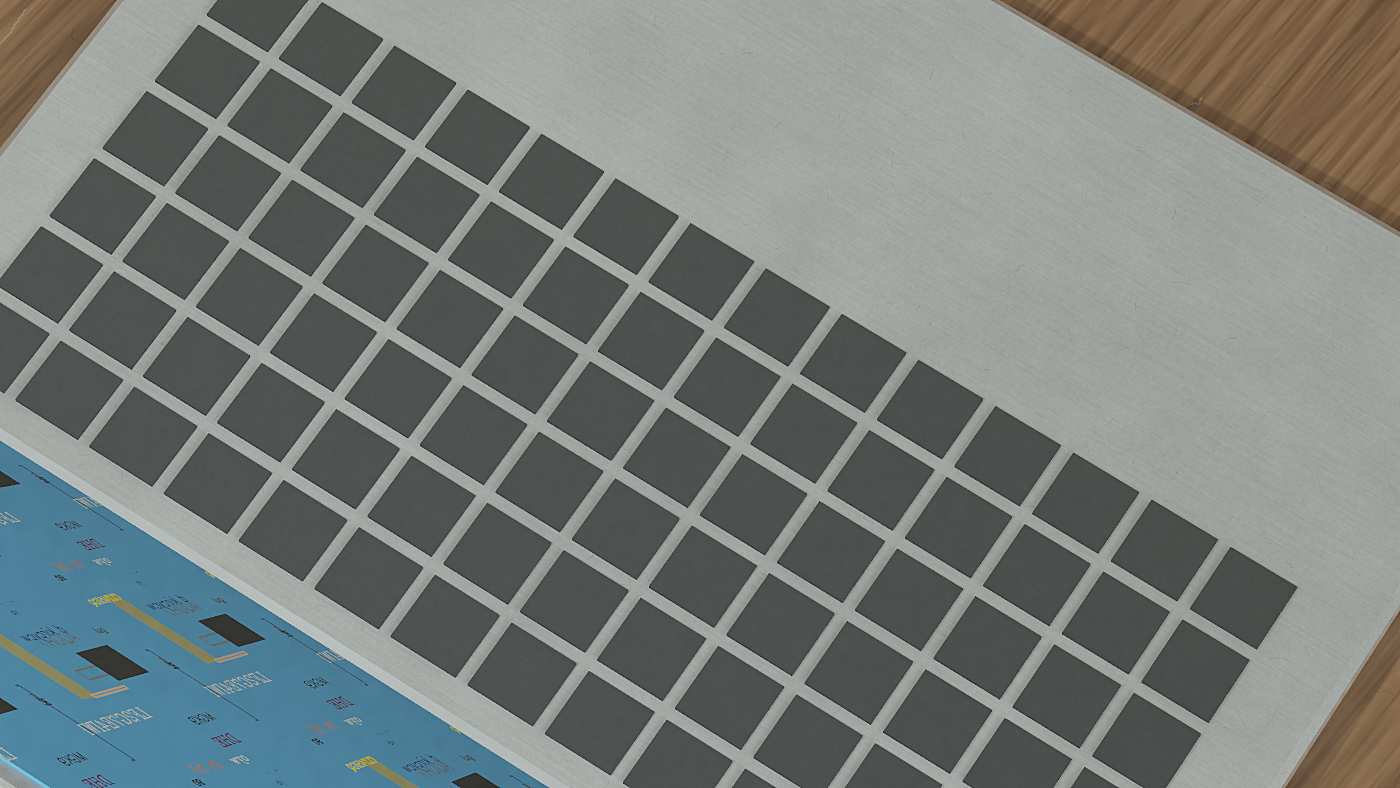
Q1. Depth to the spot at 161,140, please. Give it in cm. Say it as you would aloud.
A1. one hundred eight centimetres

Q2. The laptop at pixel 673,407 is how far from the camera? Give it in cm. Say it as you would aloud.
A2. one hundred six centimetres

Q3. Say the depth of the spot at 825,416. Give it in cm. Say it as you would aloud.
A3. one hundred six centimetres

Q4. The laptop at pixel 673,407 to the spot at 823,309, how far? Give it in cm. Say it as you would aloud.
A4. four centimetres

